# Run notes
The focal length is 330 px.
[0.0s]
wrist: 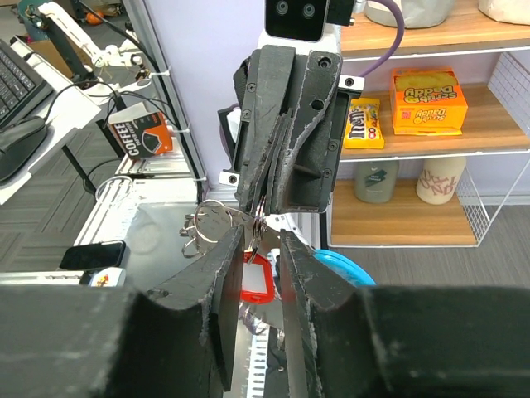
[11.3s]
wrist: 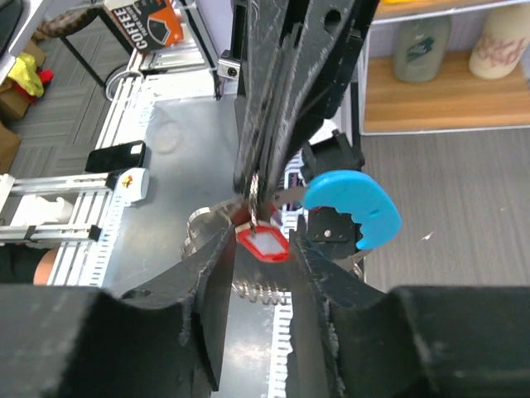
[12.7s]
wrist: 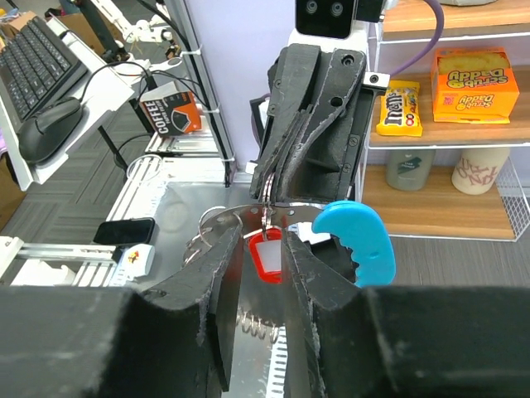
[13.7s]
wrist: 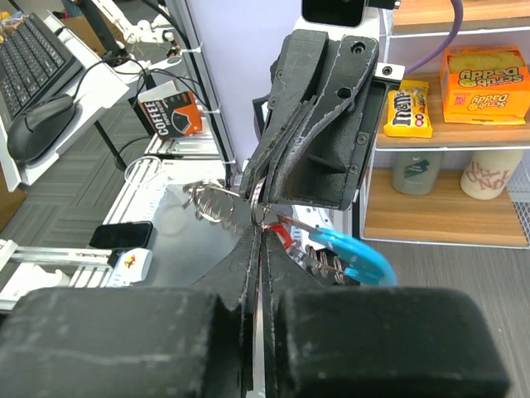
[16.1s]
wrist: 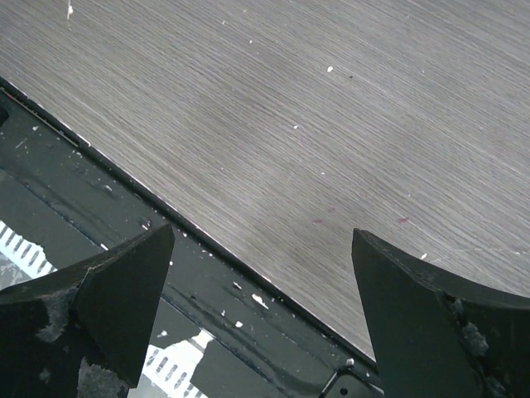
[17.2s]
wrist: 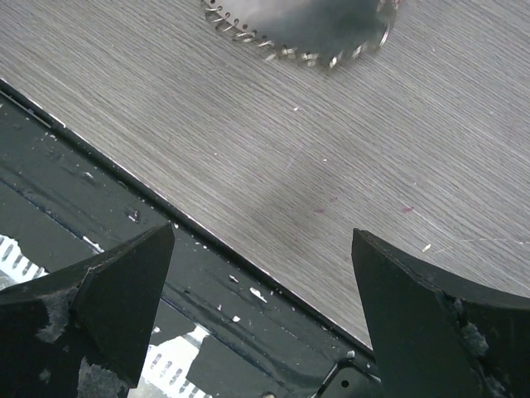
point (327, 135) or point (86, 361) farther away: Point (327, 135)
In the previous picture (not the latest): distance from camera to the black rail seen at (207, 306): 11.5 inches
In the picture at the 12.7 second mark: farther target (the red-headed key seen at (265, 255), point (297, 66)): Point (297, 66)
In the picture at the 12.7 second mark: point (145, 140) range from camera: 87.9 inches
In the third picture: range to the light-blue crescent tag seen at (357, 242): 6.7 inches
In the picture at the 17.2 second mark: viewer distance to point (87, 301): 3.2 inches
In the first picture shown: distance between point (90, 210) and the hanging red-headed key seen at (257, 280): 81.9 inches
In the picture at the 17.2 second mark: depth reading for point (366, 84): 10.6 inches
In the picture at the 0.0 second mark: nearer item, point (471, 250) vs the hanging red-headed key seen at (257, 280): The hanging red-headed key seen at (257, 280)
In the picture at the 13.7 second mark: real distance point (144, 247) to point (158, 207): 4.8 inches
